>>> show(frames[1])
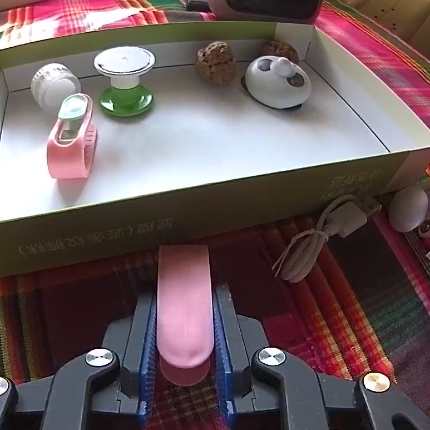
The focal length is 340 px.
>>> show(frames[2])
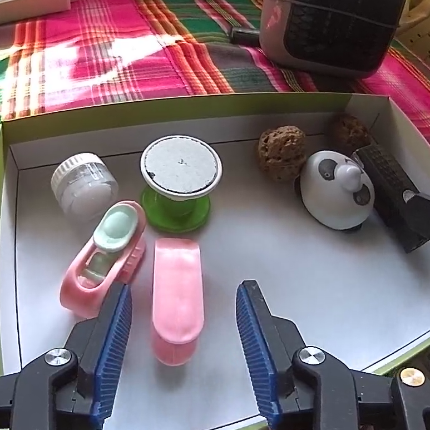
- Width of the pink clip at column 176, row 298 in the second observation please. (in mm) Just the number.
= 18
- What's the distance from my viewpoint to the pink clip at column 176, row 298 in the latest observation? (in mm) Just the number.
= 115
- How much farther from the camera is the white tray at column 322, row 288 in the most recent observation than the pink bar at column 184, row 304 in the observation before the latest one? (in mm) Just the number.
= 45
